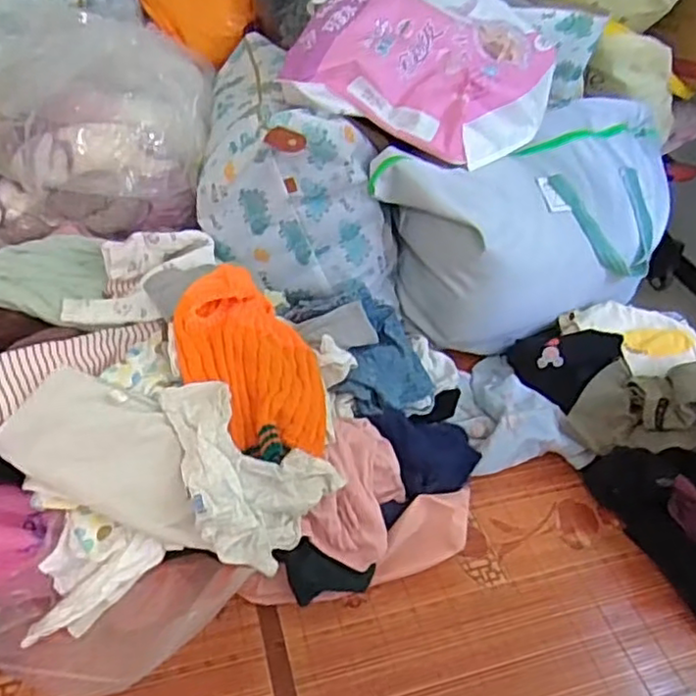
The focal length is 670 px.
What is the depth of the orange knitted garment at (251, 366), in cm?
86.9
